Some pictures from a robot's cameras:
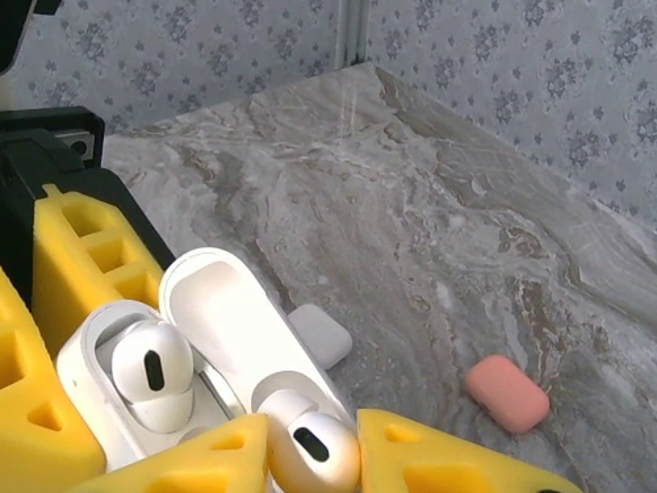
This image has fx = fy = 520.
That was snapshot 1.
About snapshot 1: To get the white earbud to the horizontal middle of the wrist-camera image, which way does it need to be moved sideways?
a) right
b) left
a

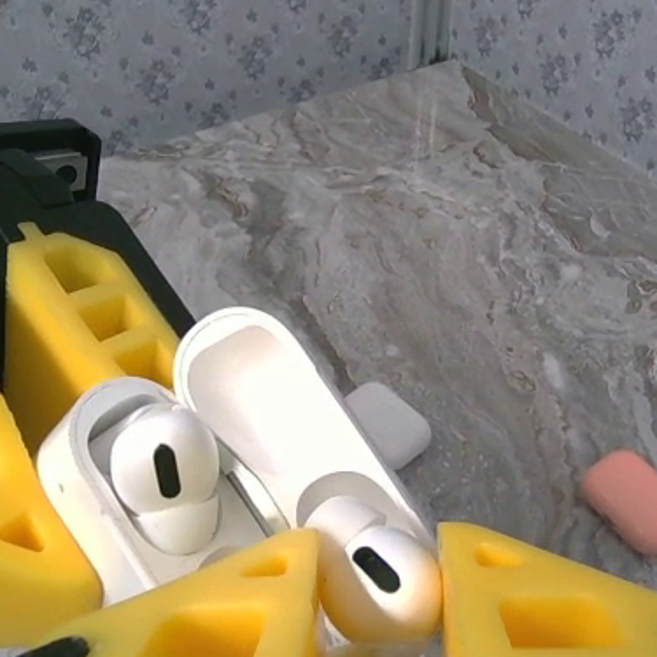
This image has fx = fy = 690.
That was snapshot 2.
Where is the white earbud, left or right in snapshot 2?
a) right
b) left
b

